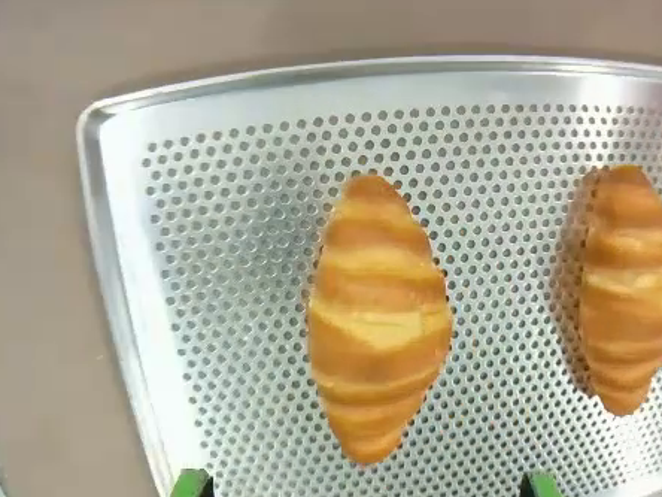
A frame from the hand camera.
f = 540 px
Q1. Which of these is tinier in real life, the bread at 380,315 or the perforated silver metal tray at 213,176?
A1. bread

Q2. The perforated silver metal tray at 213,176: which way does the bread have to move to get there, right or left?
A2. left

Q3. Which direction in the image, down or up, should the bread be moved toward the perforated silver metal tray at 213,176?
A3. up

